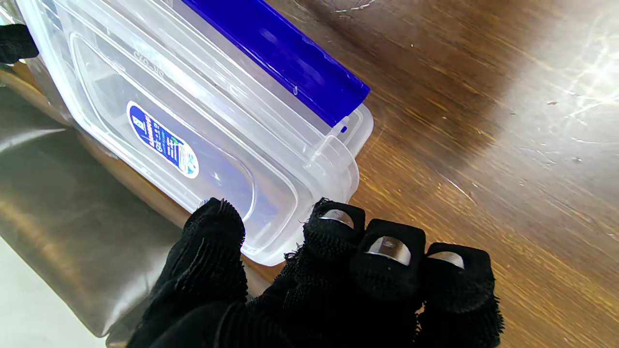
depth separation point x=567, y=101 to point x=444, y=117 ... 3.0 centimetres
spatial distance point x=444, y=117 to point x=531, y=66 ... 3.8 centimetres
spatial distance point x=475, y=178 to point x=62, y=320 ... 51.7 centimetres
depth of point x=475, y=178 ... 14.2 centimetres
point x=216, y=46 depth estimate ... 11.1 centimetres
point x=567, y=101–point x=50, y=317 distance ... 56.4 centimetres
point x=62, y=320 depth from viewpoint ... 36.1 centimetres
